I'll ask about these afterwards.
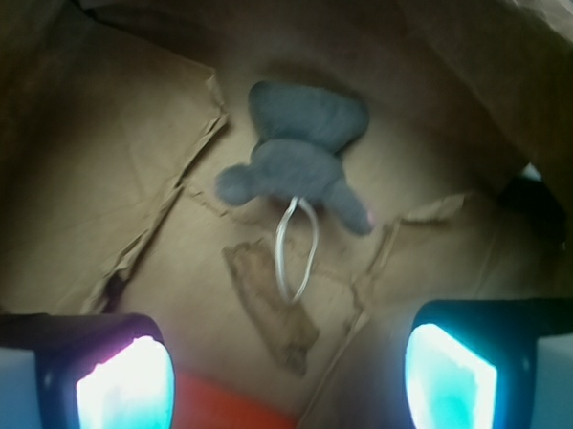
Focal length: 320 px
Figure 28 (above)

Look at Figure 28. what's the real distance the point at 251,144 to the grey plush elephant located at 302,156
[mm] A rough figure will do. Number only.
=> 47
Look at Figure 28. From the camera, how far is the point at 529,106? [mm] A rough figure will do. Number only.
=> 96
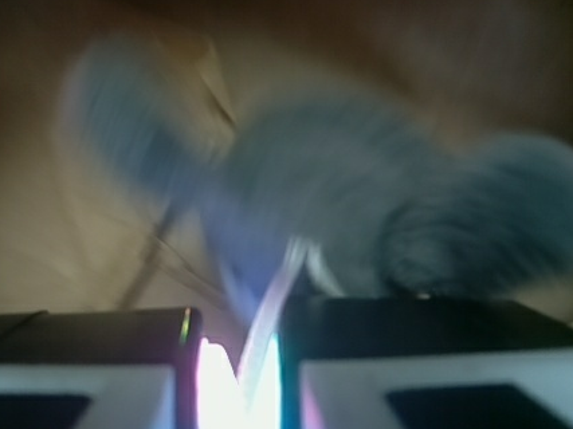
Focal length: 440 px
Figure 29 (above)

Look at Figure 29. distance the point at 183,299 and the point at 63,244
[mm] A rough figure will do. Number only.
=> 38
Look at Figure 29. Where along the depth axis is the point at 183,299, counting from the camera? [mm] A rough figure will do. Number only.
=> 123
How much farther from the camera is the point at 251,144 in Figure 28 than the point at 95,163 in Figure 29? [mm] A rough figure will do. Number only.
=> 37
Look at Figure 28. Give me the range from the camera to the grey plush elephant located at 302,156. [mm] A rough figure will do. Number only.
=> 122
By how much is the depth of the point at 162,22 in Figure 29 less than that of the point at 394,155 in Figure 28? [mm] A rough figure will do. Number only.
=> 35
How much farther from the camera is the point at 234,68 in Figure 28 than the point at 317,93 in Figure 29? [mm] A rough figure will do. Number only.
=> 30
